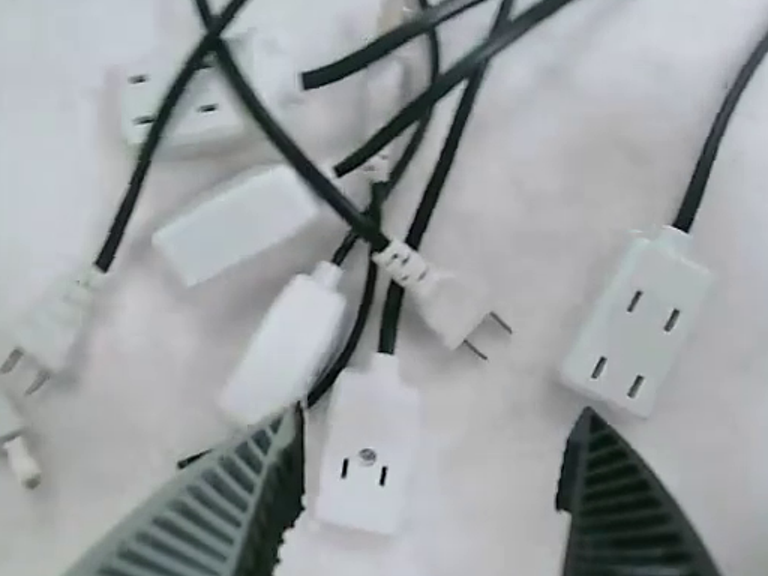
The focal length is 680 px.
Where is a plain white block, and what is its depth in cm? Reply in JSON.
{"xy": [240, 215], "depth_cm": 18.0}
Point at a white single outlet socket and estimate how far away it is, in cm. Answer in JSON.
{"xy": [366, 456], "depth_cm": 19.9}
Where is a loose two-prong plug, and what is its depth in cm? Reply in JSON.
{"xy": [464, 312], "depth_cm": 19.5}
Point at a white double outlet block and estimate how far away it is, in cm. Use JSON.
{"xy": [632, 327], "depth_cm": 19.6}
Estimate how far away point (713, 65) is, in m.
0.191
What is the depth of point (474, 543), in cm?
22.1
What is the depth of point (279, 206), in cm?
18.0
